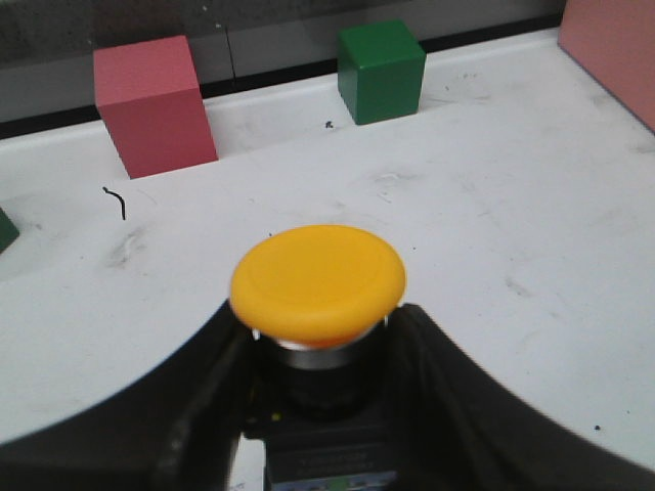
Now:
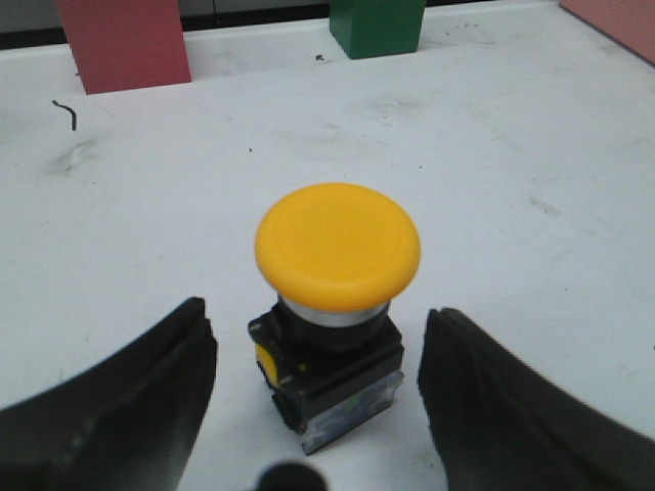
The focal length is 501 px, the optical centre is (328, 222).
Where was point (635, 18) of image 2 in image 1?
[623, 75]
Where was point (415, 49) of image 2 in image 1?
[415, 110]
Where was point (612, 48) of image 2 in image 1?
[602, 99]
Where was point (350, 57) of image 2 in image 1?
[356, 123]
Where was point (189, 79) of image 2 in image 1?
[216, 157]
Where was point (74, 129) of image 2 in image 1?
[124, 218]
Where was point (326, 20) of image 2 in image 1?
[335, 78]
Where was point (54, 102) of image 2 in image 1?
[105, 189]
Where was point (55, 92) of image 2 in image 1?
[104, 177]
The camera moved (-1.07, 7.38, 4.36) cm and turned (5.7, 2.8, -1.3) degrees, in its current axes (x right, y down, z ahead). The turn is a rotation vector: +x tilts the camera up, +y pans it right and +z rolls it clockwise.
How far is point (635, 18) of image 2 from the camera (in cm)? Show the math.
Same point in image 1: (623, 75)
Lens distortion: small
Corrected for the turn = (623, 75) rotated by (-5.7, -2.8, 1.3) degrees = (587, 137)
Parallax in y = 137 - 18 = 119 px
Pixels from centre = 137 - 222 = -85 px
Depth = (focal length * move down - pixels from centre * move ahead) / parallax = (501 * 7.38 - (-85) * 4.36) / 119 = (3697.38 - (-370.6)) / 119 = 4067.98 / 119 = 34.2 cm
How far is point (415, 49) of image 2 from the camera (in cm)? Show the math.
Same point in image 1: (415, 110)
Lens distortion: small
Corrected for the turn = (415, 110) rotated by (-5.7, -2.8, 1.3) degrees = (391, 164)
Parallax in y = 164 - 49 = 115 px
Pixels from centre = 164 - 222 = -58 px
Depth = (focal length * move down - pixels from centre * move ahead) / parallax = (501 * 7.38 - (-58) * 4.36) / 115 = (3697.38 - (-252.88)) / 115 = 3950.26 / 115 = 34.4 cm
